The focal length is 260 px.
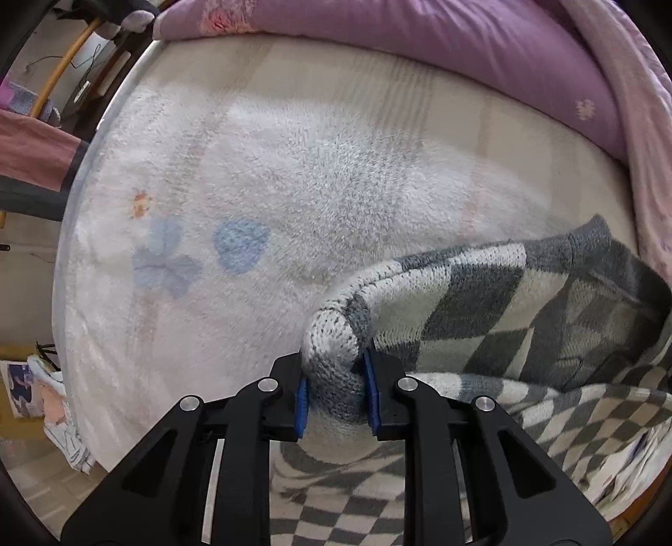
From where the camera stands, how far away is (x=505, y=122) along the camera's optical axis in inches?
8.41

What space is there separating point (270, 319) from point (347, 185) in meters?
0.143

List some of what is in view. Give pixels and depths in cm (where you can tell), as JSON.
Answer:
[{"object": "purple pillow", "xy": [462, 50]}, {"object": "fluffy white blanket", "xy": [293, 177], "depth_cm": 23.2}]

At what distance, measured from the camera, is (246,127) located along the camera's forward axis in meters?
0.237

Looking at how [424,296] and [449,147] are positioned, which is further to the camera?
[449,147]

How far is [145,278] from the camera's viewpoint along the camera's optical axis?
24.3 centimetres

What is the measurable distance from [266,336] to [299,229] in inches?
4.11

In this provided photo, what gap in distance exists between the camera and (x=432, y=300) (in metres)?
0.136

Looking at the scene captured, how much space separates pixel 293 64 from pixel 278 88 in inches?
1.68

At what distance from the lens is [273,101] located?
0.772 feet

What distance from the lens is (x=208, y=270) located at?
23.7cm

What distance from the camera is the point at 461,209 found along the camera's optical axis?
21.9cm

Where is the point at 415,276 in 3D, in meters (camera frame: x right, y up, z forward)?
(0.042, -0.003, 0.134)

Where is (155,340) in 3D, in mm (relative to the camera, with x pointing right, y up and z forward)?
(-214, -81, 241)

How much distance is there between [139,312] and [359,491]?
0.329 m

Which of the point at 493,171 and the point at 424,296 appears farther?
the point at 493,171

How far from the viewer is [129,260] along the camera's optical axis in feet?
0.803
